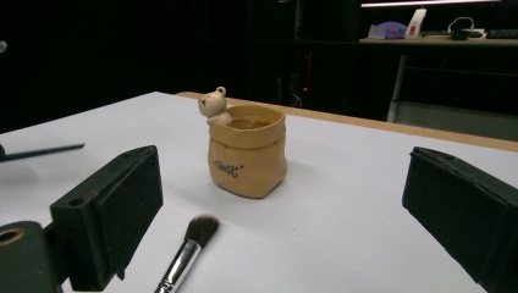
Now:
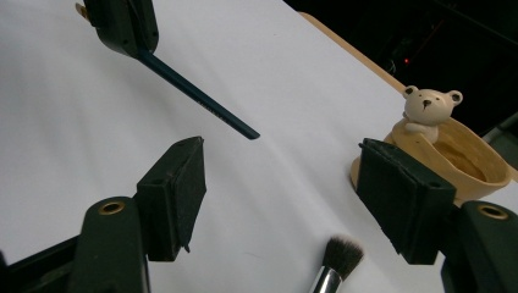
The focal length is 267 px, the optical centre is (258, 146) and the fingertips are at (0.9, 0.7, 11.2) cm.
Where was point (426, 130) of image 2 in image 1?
[218, 117]
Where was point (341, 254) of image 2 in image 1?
[193, 227]
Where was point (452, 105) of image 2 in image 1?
[222, 96]
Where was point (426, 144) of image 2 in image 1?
[221, 126]
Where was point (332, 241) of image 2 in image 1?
[190, 223]
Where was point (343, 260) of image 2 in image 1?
[196, 230]
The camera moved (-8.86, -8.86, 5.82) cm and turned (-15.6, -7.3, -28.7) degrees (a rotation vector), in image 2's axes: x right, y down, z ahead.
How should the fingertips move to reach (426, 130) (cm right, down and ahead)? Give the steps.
In image 1: (218, 117)
Lens distortion: small
With the camera's turn undone = (218, 117) rotated by (15.6, 7.3, 28.7) degrees = (288, 34)
Disparity in x = 288 − 426 = -138 px
Pixels from centre = 288 − 258 = 30 px
Depth = (focal length × move right − pixels from centre × move ahead) / disparity = (267 × (-8.86) − 30 × 5.82) / (-138) = (-2365.62 − 174.6) / (-138) = -2540.22 / (-138) = 18.4 cm
Right of the camera = (x − centre x) × depth / focal length = (426 − 258) × 18.4 / 267 = 11.6 cm
Down from the camera = (y − centre y) × depth / focal length = (130 − 146) × 18.4 / 267 = -1.1 cm
Offset = (right, down, depth) − fingertips = (11.6, -1.1, 18.4) − (0.9, 0.7, 11.2) = (10.7, -1.8, 7.2) cm
Between the fingers? no
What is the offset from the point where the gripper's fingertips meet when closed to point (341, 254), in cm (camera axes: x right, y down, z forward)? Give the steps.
In image 1: (193, 227)
Lens distortion: small
With the camera's turn undone = (193, 227) rotated by (15.6, 7.3, 28.7) degrees = (217, 123)
Disparity in y = 123 − 254 = -131 px
Pixels from centre = 123 − 146 = -23 px
Depth = (focal length × move down − pixels from centre × move ahead) / disparity = (267 × (-8.86) − (-23) × 5.82) / (-131) = (-2365.62 − (-133.86)) / (-131) = -2231.76 / (-131) = 17.0 cm
Right of the camera = (x − centre x) × depth / focal length = (341 − 258) × 17.0 / 267 = 5.3 cm
Down from the camera = (y − centre y) × depth / focal length = (254 − 146) × 17.0 / 267 = 6.9 cm
Offset = (right, down, depth) − fingertips = (5.3, 6.9, 17.0) − (0.9, 0.7, 11.2) = (4.4, 6.2, 5.8) cm
Between the fingers? no
